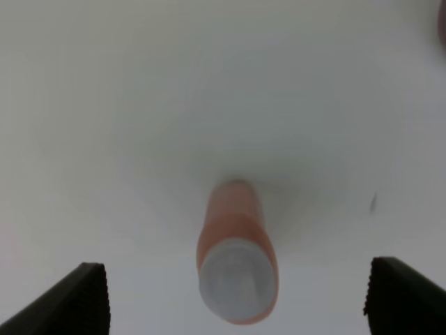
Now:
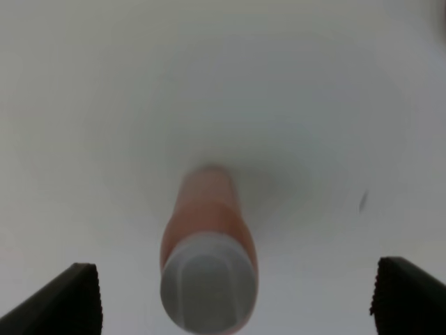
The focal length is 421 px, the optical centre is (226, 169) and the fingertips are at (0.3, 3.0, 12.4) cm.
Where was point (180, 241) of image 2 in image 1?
[212, 247]
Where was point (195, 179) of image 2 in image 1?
[222, 191]
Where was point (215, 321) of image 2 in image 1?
[243, 310]
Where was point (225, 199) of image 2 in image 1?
[247, 209]
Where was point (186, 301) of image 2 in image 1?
[220, 295]
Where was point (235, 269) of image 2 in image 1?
[257, 268]
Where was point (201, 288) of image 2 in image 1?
[230, 284]
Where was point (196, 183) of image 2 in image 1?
[223, 195]
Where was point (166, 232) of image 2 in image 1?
[200, 239]
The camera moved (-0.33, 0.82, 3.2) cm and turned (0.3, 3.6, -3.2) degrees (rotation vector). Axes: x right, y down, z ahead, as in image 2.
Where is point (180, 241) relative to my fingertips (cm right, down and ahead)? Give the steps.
In image 1: (212, 247)
Lens distortion: small
Without the rotation = (212, 247) rotated by (-0.3, -3.6, 3.2) degrees = (181, 248)
Shift in y = 248 - 241 = 7 px, too small to triangulate
Estimated depth ≈ 12.8 cm
Right of the camera = (x - centre x) · depth / focal length = (180 - 226) · 12.8 / 421 = -1.4 cm
Down from the camera = (y - centre y) · depth / focal length = (241 - 169) · 12.8 / 421 = 2.2 cm
From the fingertips = (right, down, depth) - fingertips = (-1.4, 2.2, 12.8) - (0.3, 3.0, 12.4) = (-1.7, -0.8, 0.4) cm
Would closing now pinch that exact spot? maybe
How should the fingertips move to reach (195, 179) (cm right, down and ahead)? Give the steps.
In image 1: (222, 191)
Lens distortion: small
Without the rotation = (222, 191) rotated by (-0.3, -3.6, 3.2) degrees = (194, 192)
Shift in y = 192 - 179 = 13 px
Pixels from centre = 192 - 169 = 23 px
Depth = (focal length · move down - pixels from centre · move ahead) / shift = (421 · 0.82 - 23 · 3.2) / 13 = (345.22 - 73.6) / 13 = 271.62 / 13 = 20.9 cm
Right of the camera = (x - centre x) · depth / focal length = (195 - 226) · 20.9 / 421 = -1.5 cm
Down from the camera = (y - centre y) · depth / focal length = (179 - 169) · 20.9 / 421 = 0.5 cm
From the fingertips = (right, down, depth) - fingertips = (-1.5, 0.5, 20.9) - (0.3, 3.0, 12.4) = (-1.8, -2.5, 8.5) cm
Would closing now pinch that exact spot? no
